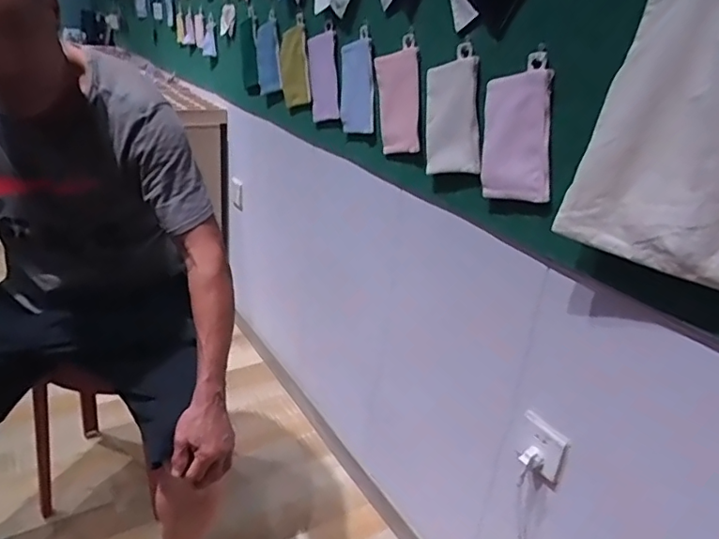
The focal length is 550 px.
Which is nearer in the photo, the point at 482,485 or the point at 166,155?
the point at 166,155

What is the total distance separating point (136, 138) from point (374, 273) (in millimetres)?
619

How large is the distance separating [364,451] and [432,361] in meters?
0.337

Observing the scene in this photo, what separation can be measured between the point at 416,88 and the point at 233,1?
0.873 meters

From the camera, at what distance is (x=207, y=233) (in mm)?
937

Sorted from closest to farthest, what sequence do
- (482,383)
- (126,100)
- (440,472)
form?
(126,100) < (482,383) < (440,472)

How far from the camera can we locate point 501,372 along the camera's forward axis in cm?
104.7

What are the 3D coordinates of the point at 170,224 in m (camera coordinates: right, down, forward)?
(-0.317, -0.075, 0.923)

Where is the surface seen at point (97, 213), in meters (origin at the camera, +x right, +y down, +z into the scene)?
(-0.453, -0.097, 0.953)

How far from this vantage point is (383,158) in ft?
3.659

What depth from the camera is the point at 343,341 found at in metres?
1.468

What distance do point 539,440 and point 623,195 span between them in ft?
1.444

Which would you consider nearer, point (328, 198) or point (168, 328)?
point (168, 328)

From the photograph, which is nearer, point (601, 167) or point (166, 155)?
point (601, 167)

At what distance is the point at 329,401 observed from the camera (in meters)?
1.507

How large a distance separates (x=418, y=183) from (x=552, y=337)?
0.370 meters

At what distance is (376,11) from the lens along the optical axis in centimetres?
106.9

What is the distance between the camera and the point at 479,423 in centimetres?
112.9

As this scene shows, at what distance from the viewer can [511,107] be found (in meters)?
0.817

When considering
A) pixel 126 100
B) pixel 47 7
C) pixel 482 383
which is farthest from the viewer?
pixel 482 383

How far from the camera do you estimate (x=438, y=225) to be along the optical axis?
1.048m

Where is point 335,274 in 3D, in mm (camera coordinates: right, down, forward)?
(-62, 13, 1436)

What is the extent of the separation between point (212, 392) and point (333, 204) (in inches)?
23.93
